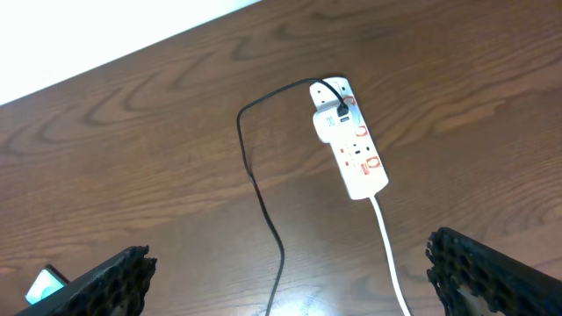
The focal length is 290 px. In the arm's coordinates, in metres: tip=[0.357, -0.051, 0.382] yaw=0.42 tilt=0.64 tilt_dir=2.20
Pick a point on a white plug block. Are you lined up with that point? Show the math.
White plug block: at (346, 134)
Spot straight below the gripper: (315, 222)
Offset right in the image ≈ 0.054 m
Offset up in the image ≈ 0.138 m
Image right, in the arm's axes = (cos(yaw), sin(yaw)) = (cos(0.42), sin(0.42)) = (0.913, 0.408)
Image up, in the arm's axes = (-sin(yaw), cos(yaw)) = (-0.408, 0.913)
Move = offset right × image right + offset up × image up = 0.054 × (0.913, 0.408) + 0.138 × (-0.408, 0.913) = (-0.007, 0.148) m
Target = tip + move = (0.357, -0.051) + (-0.007, 0.148) = (0.350, 0.097) m
Distance to move = √((-0.007)² + 0.148²) = 0.148 m
Lined up (within 0.02 m)? 0.148 ≥ 0.02, so no
